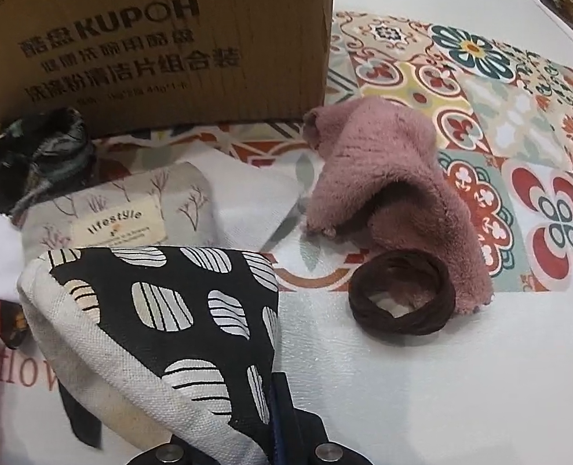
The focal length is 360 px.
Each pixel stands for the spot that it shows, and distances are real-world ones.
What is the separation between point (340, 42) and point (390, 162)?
196 mm

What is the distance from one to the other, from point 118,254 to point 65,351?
0.036m

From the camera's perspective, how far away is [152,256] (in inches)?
4.20

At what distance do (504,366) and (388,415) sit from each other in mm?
72

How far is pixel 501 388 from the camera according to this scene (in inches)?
5.88

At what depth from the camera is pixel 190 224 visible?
0.534 feet

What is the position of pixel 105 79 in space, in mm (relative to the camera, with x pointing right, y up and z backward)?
(-101, 94, -177)

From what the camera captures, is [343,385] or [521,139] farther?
[521,139]

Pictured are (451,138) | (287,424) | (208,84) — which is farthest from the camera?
(451,138)

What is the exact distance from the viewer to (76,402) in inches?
5.40

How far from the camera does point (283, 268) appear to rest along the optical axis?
0.587 ft

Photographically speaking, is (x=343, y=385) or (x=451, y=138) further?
(x=451, y=138)

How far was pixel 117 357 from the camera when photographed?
74mm

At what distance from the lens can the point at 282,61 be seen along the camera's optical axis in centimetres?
18.0

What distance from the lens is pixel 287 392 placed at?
0.324 ft

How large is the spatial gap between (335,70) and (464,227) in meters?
0.174

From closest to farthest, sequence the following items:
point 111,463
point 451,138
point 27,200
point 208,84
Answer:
point 111,463, point 27,200, point 208,84, point 451,138

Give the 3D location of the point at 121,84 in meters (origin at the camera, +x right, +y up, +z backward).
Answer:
(-0.093, 0.091, -0.183)

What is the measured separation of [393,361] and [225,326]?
0.094 meters

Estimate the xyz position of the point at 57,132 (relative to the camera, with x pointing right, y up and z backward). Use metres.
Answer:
(-0.127, 0.063, -0.170)

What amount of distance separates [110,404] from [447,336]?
0.155 meters

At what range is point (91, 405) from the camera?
0.319 ft

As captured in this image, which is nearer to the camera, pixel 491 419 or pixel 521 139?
pixel 491 419
